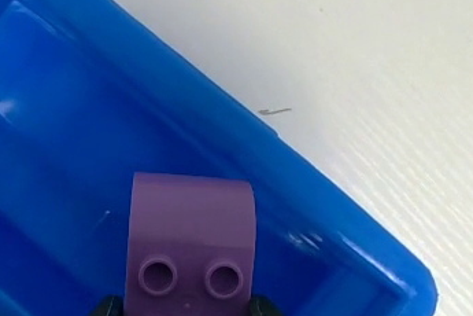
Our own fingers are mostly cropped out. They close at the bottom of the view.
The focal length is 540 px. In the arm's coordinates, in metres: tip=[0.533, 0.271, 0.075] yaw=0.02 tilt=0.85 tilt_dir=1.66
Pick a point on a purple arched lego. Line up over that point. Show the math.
Purple arched lego: pixel (188, 291)
Where the gripper would land: (183, 307)
Offset right in the image ≈ 0.002 m
Offset up in the image ≈ 0.006 m
Image right, in the arm's axes = (cos(yaw), sin(yaw)) = (cos(0.02), sin(0.02)) = (1.000, 0.020)
Image up, in the arm's axes = (-sin(yaw), cos(yaw)) = (-0.020, 1.000)
Move = offset right × image right + offset up × image up = 0.002 × (1.000, 0.020) + 0.006 × (-0.020, 1.000) = (0.002, 0.006) m
Target = tip + move = (0.533, 0.271) + (0.002, 0.006) = (0.535, 0.277) m
Distance to move = √(0.002² + 0.006²) = 0.006 m
Lined up to begin with (within 0.02 m)? 0.006 < 0.02, so yes
